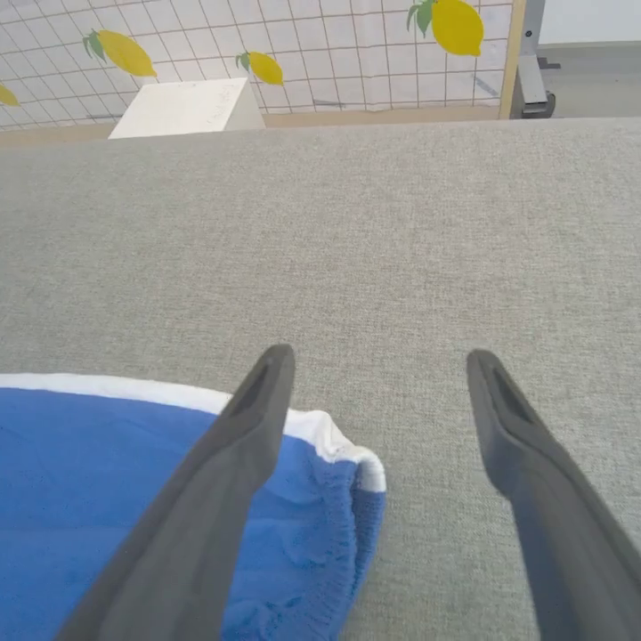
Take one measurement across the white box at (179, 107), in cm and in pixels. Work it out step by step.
Real size ≈ 23.8 cm
Edge pixels: (126, 111), (255, 102)
Size in the image = √((255 − 126)² + (111 − 102)²) = 129 px
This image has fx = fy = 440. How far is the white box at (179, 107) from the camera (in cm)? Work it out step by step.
Distance from the camera = focal length × real size / size in the image = 440 × 23.8 / 129 = 81.2 cm
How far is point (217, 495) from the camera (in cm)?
6.9
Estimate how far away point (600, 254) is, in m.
0.226
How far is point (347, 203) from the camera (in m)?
0.273
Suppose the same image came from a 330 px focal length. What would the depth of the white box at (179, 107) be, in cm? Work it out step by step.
Distance from the camera = focal length × real size / size in the image = 330 × 23.8 / 129 = 60.9 cm
